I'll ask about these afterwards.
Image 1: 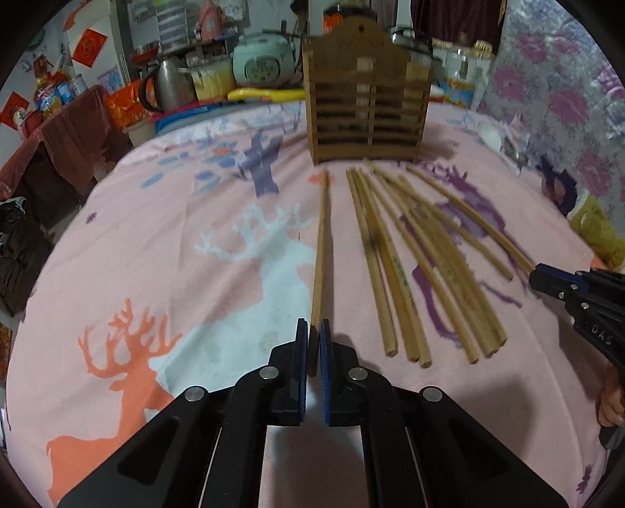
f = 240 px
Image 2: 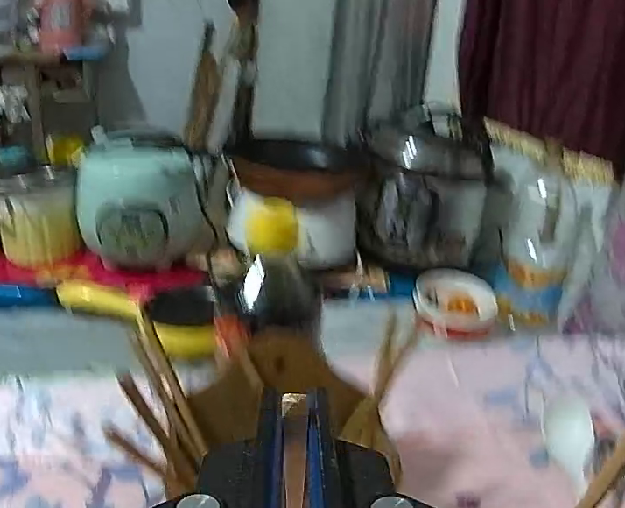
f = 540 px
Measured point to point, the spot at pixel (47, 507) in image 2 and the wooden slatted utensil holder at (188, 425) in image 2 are 7.6 inches apart.
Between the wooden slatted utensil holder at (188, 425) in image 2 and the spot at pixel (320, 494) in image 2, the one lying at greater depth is the wooden slatted utensil holder at (188, 425) in image 2.
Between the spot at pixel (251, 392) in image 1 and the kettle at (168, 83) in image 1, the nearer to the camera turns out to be the spot at pixel (251, 392) in image 1.
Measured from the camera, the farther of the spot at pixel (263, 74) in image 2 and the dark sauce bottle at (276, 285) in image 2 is the spot at pixel (263, 74) in image 2.
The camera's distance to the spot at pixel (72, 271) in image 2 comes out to 33.3 inches.
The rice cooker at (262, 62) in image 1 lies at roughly 21.4 inches from the camera.
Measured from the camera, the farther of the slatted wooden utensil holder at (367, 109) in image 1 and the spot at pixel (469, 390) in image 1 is the slatted wooden utensil holder at (367, 109) in image 1.
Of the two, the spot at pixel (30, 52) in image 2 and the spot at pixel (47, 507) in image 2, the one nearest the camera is the spot at pixel (47, 507) in image 2.
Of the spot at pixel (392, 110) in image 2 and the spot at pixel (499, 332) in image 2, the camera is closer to the spot at pixel (499, 332) in image 2.
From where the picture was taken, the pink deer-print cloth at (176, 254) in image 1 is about 6.9 inches away.
